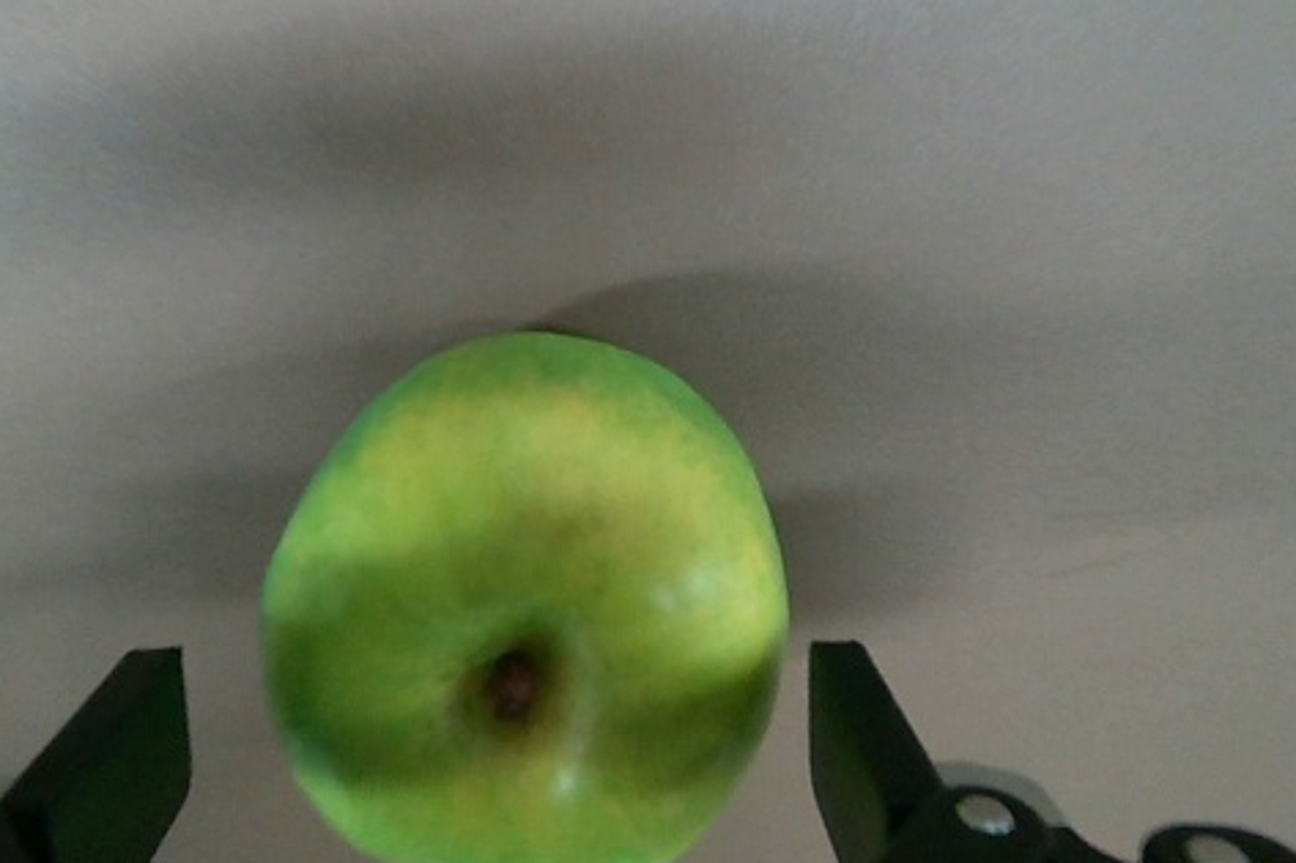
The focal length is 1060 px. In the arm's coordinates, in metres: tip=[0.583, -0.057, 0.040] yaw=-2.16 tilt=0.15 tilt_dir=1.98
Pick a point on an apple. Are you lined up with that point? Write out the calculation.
Apple: at (524, 650)
Where the gripper would land: (498, 664)
Error right in the picture ~ 0.007 m
Error up in the picture ~ 0.016 m
Picture right, in the arm's axes = (cos(yaw), sin(yaw)) = (cos(-2.16), sin(-2.16)) = (-0.556, -0.831)
Picture up, in the arm's axes = (-sin(yaw), cos(yaw)) = (0.831, -0.556)
Move = error right * picture right + error up * picture up = 0.007 * (-0.556, -0.831) + 0.016 * (0.831, -0.556) = (0.009, -0.015) m
Target = tip + move = (0.583, -0.057) + (0.009, -0.015) = (0.592, -0.072) m
Length of the move = sqrt(0.009**2 + (-0.015)**2) = 0.017 m
Lined up (within 0.02 m)? 0.017 < 0.02, so yes
